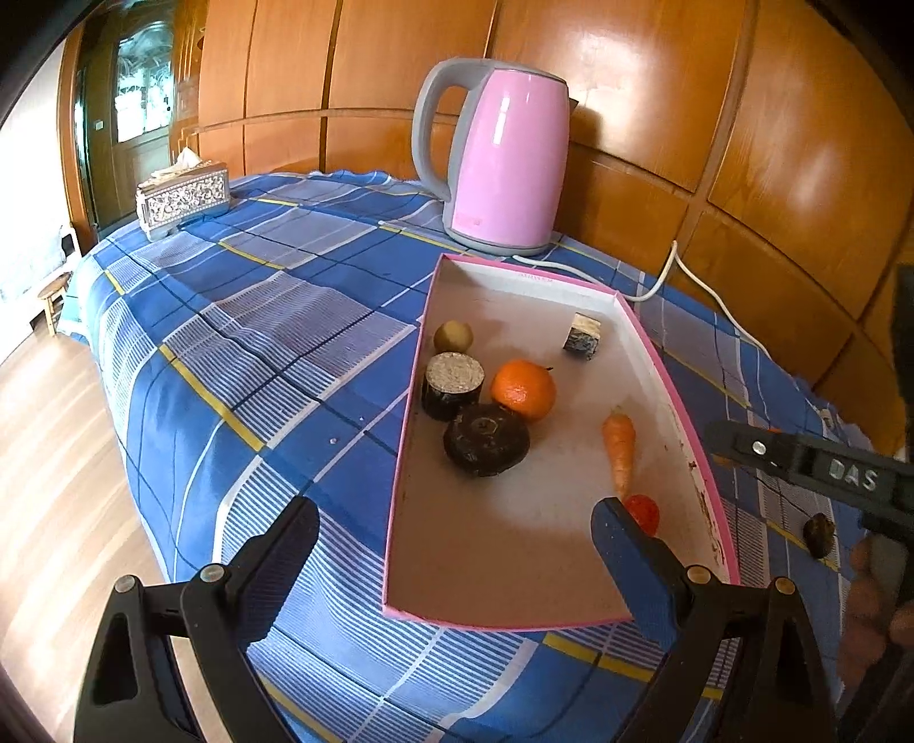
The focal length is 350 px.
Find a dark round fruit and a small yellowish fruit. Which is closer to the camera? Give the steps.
Dark round fruit: pixel (486, 437), depth ≈ 17.6 cm
Small yellowish fruit: pixel (453, 336), depth ≈ 23.6 cm
Comparison: 17.6 < 23.6
Answer: dark round fruit
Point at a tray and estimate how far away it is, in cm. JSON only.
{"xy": [657, 426], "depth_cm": 23.0}
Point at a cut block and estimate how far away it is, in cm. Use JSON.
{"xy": [582, 336], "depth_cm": 25.5}
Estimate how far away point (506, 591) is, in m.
0.14
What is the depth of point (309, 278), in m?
0.31
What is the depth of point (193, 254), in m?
0.34
